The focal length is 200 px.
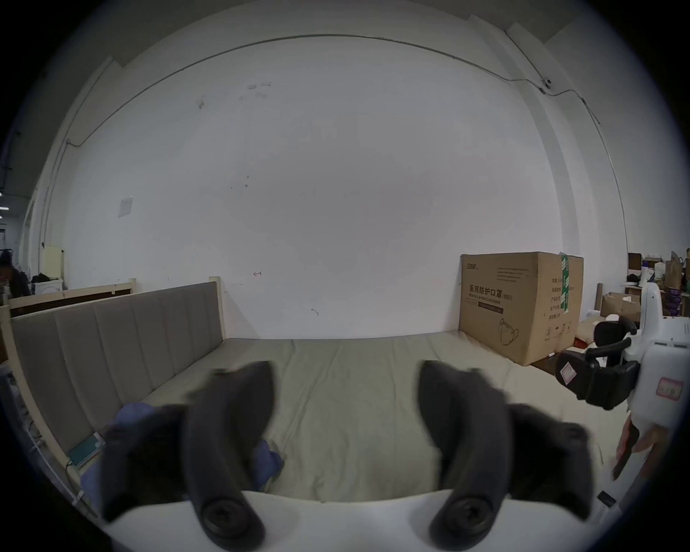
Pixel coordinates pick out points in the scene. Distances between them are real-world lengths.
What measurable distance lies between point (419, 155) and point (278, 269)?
113.6 centimetres

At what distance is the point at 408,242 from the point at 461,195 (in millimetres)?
520

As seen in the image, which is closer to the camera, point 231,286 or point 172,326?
point 172,326

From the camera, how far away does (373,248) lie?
1.145 meters

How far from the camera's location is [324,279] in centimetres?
114.1

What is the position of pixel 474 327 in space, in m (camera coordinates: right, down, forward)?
(0.762, 0.298, 1.026)

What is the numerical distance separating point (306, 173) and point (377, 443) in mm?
1280

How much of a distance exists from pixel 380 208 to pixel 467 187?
65.4 centimetres

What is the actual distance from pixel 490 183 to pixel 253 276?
1.721 m

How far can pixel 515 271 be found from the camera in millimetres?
719

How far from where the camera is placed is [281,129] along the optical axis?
1.068m

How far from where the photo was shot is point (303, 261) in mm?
1129

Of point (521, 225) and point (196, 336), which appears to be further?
point (521, 225)

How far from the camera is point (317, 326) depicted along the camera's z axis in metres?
1.153

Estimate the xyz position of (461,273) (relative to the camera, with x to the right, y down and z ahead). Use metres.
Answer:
(0.747, -0.021, 1.184)

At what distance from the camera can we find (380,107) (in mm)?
1085

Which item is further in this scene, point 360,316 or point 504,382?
point 360,316

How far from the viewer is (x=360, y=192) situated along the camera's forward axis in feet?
3.676

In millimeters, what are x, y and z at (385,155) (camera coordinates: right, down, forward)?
(246, -756, 1110)

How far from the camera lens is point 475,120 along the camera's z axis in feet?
3.611

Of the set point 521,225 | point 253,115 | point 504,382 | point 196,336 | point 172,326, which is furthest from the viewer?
point 521,225

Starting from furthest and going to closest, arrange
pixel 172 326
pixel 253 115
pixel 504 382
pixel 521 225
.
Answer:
pixel 521 225 > pixel 253 115 > pixel 172 326 > pixel 504 382

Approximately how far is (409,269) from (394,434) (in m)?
0.910
